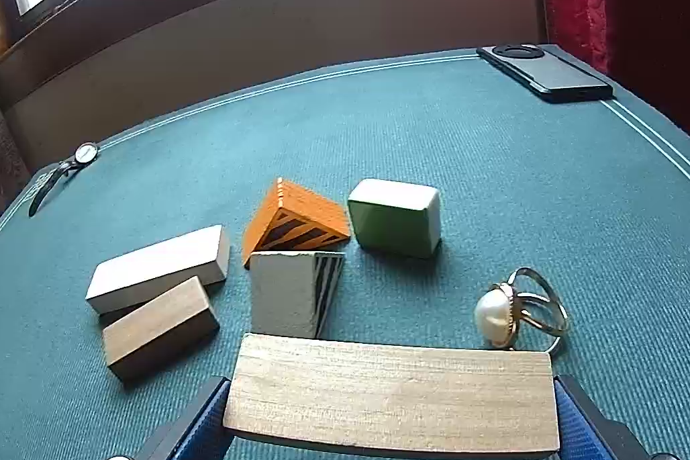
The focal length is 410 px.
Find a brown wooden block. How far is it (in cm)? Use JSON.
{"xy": [160, 328], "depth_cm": 16.7}
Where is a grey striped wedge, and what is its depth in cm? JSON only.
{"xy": [294, 293], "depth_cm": 16.5}
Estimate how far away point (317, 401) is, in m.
0.102
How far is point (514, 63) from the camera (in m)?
0.372
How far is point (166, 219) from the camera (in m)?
0.261
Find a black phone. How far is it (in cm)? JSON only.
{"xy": [553, 78], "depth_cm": 33.4}
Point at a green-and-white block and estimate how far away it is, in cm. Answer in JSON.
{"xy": [395, 219], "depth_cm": 18.8}
